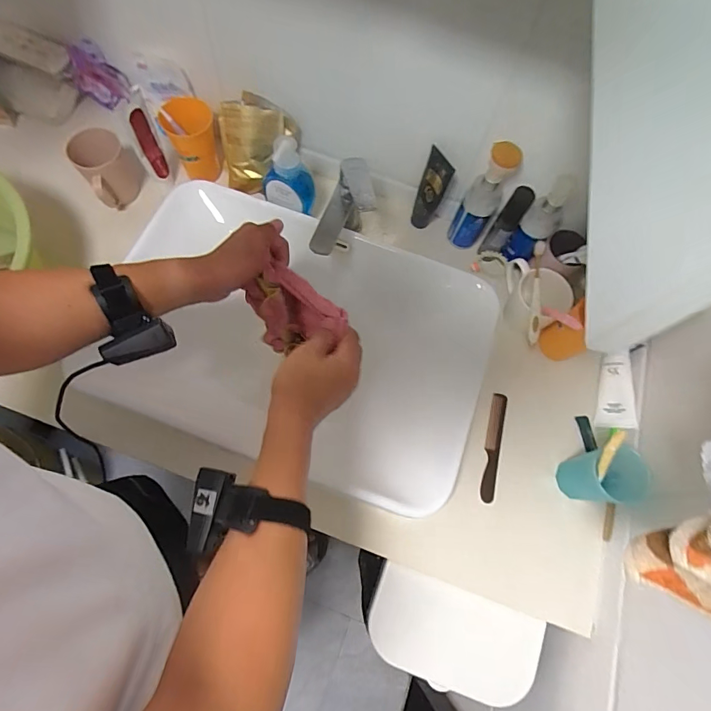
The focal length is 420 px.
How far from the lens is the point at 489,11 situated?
47.4 cm

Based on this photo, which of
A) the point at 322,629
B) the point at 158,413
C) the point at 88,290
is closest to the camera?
the point at 88,290

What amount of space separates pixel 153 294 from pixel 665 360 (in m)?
0.716

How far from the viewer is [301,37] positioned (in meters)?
0.689

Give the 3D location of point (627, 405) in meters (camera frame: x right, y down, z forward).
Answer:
(0.439, 0.081, 0.682)

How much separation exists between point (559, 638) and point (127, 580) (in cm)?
66.3

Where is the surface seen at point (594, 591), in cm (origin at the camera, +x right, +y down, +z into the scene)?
(34.3, 33.9, 60.6)

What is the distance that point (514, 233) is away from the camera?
710mm

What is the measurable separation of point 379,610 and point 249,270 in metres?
0.537

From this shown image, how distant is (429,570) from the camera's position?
2.038 feet

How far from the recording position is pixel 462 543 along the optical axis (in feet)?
2.055

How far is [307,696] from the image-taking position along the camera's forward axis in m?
1.184

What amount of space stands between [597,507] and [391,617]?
358 millimetres

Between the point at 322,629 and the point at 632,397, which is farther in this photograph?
the point at 322,629

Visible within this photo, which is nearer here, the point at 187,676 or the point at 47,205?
the point at 187,676

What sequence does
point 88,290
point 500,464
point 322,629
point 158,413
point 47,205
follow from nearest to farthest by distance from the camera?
point 88,290 < point 158,413 < point 500,464 < point 47,205 < point 322,629

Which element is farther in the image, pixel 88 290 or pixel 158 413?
pixel 158 413

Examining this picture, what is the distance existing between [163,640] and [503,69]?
766 millimetres

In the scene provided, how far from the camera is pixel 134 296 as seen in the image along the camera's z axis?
0.434m

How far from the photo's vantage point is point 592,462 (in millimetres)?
599

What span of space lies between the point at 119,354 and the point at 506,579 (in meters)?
0.597

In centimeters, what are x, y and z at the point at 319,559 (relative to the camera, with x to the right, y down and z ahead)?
(-10.4, 58.4, 121.1)

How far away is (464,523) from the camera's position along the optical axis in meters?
0.631
